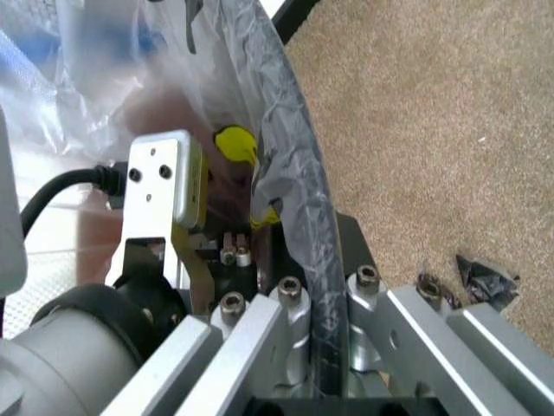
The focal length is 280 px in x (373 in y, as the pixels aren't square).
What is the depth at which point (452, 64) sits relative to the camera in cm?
37.3

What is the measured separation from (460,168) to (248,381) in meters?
0.383

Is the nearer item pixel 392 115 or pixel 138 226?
pixel 138 226

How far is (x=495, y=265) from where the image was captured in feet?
1.060

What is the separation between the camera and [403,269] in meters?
0.366

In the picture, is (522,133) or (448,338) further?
(522,133)

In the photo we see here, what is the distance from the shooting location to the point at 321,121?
443 mm

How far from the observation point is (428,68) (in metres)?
0.386

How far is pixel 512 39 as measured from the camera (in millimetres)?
348

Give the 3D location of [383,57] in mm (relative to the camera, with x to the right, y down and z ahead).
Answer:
(162, -169, 413)

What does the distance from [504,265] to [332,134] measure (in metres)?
0.247

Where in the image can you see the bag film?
(260, 105)

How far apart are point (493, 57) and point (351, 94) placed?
17.8 cm

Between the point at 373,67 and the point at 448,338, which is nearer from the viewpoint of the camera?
the point at 448,338

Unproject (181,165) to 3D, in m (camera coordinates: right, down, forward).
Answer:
(-0.053, -0.019, 0.160)

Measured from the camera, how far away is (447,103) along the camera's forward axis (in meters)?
0.370

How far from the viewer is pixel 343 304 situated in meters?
0.092

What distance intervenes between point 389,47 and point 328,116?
0.114 meters
